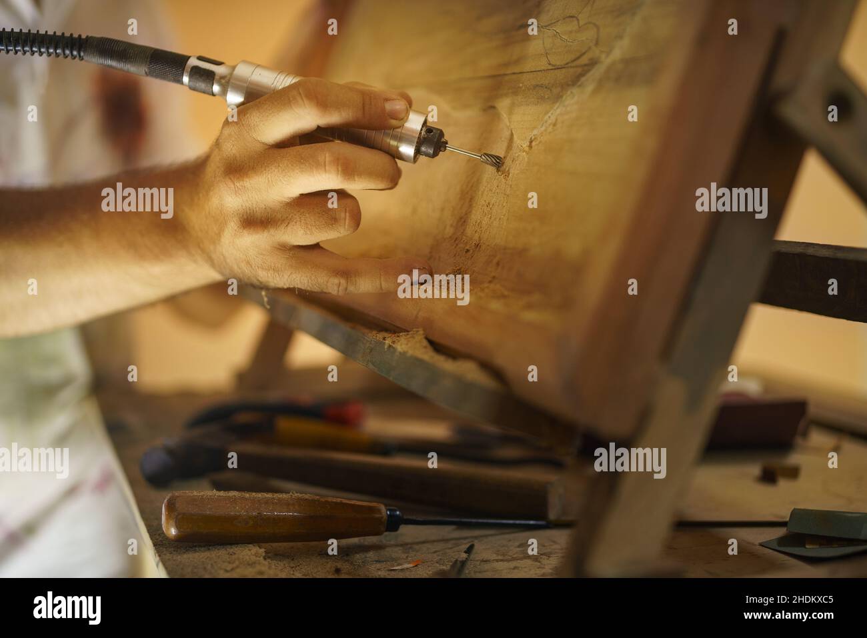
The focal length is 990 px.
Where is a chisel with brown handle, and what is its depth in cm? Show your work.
Location: (291, 519)
Edges: (162, 516), (551, 523)
Apparent size = √((551 - 162)² + (523 - 516)²) = 389 px
True size ≈ 20.9 cm
Depth = focal length · true size / apparent size = 990 · 20.9 / 389 = 53.2 cm
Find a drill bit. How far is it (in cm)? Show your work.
Location: (479, 156)
Edges: (445, 147), (502, 163)
Apparent size = √((502 - 445)² + (163 - 147)²) = 59 px
True size ≈ 3.2 cm
Depth = focal length · true size / apparent size = 990 · 3.2 / 59 = 53.7 cm
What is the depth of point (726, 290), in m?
0.423
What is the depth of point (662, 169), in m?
0.410
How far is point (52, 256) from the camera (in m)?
0.703
